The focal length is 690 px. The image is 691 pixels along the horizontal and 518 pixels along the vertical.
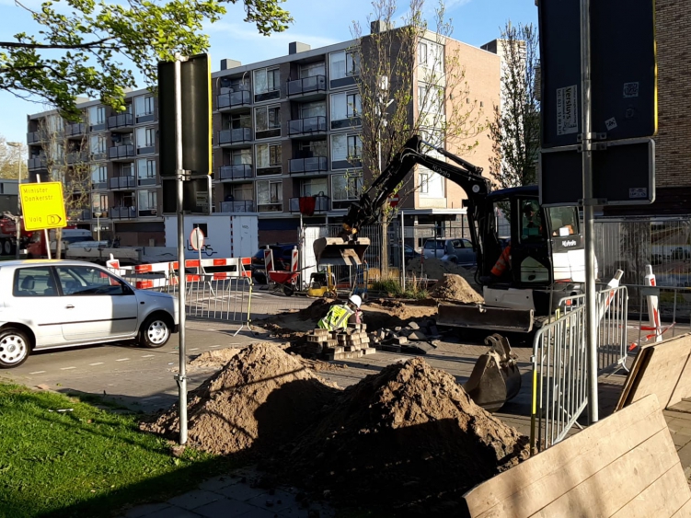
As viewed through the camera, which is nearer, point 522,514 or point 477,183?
point 522,514

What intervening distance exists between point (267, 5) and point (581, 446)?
664 centimetres

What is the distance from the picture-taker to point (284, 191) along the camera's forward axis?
53.8 meters

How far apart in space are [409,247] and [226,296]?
11660 mm

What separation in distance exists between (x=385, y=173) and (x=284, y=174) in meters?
39.1

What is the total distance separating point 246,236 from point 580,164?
3486 centimetres

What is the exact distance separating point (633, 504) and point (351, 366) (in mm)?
6774

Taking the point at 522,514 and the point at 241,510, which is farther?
the point at 241,510

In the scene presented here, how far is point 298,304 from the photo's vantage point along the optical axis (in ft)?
66.1

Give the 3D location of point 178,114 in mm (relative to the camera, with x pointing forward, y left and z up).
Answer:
(6251, 1507, 1307)

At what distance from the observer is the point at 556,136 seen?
4503 millimetres

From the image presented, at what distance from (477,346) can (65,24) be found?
8199 millimetres

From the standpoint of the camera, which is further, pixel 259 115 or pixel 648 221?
pixel 259 115

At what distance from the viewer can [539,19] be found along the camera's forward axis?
15.0 ft

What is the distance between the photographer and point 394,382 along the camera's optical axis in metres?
5.49

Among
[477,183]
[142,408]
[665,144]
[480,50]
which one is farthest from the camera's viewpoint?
[480,50]

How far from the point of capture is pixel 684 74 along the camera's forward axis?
21.7m

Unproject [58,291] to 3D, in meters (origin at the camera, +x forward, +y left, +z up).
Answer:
(11.02, 4.57, -0.51)

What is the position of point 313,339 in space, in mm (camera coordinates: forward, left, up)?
(11027, 515, -1282)

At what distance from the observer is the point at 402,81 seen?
2743cm

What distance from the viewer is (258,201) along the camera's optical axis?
5604cm

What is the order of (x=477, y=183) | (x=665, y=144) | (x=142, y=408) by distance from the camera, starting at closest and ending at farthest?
(x=142, y=408) → (x=477, y=183) → (x=665, y=144)

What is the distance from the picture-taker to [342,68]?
4964 cm
